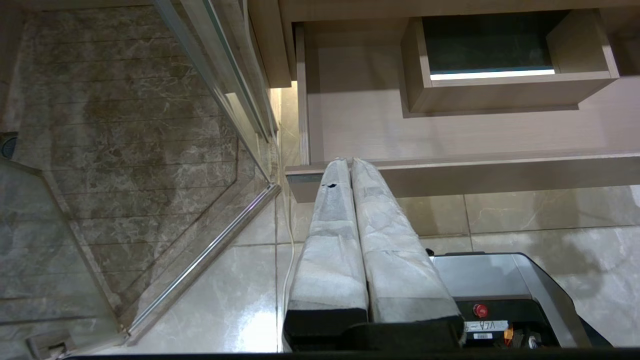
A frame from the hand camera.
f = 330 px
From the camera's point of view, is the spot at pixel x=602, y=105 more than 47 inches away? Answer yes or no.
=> No
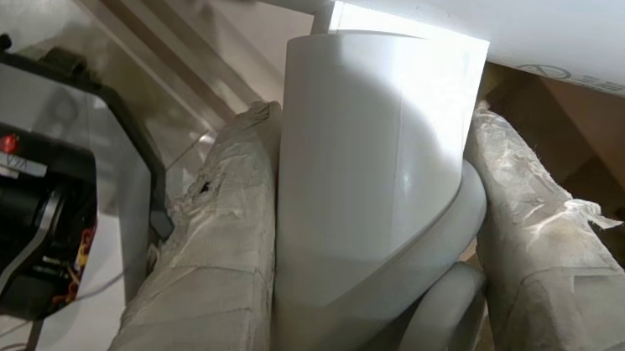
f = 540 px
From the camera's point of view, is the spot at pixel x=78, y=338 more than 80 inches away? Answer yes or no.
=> No
